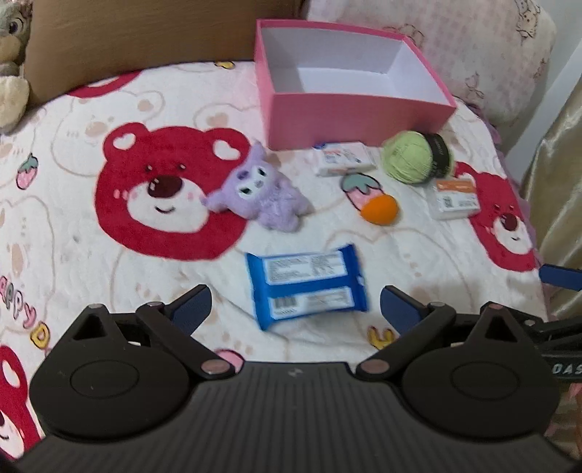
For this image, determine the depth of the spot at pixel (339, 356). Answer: Maybe 27.6 cm.
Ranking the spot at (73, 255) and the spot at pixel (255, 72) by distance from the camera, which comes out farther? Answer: My answer is the spot at pixel (255, 72).
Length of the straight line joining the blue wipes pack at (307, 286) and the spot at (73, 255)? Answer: That's roughly 30.3 cm.
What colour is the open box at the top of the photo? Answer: Pink outside, white inside
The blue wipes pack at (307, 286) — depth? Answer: I'd say 28.6 cm.
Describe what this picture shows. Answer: A black gripper is over a white cloth printed with red bear faces, where an open box, a blue and white packet, a purple toy and a few other small items are laid out.
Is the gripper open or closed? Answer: The gripper is open.
